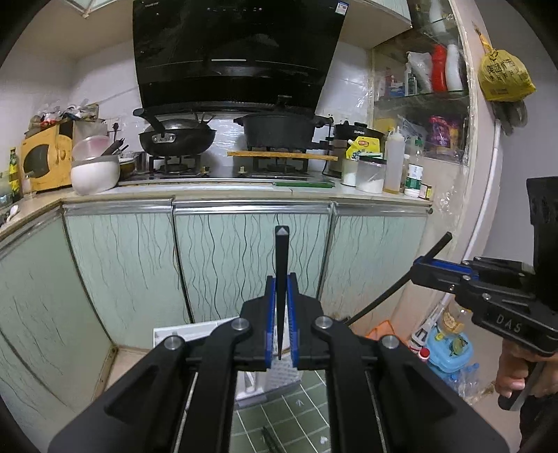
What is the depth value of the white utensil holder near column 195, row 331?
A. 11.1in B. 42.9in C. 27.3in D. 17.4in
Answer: A.
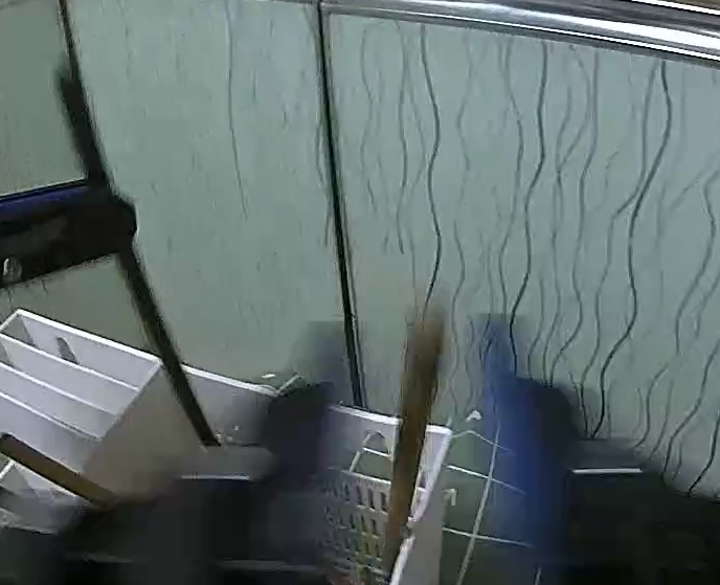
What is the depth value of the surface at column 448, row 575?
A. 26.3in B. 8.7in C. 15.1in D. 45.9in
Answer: C.
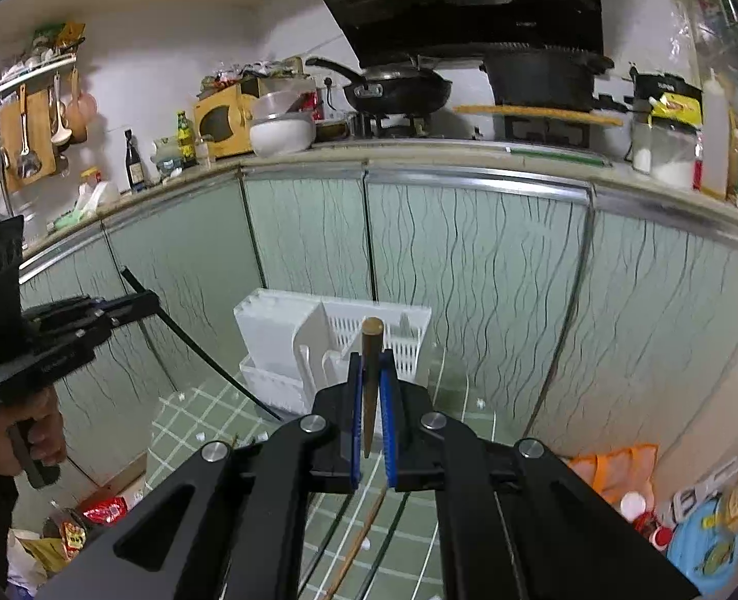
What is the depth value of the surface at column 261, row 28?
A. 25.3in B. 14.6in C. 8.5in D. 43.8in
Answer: D.
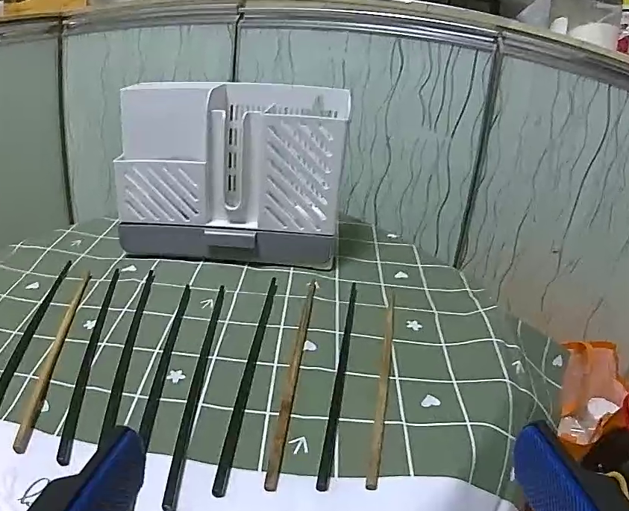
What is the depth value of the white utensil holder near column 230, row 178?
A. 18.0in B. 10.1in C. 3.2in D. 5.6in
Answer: A.
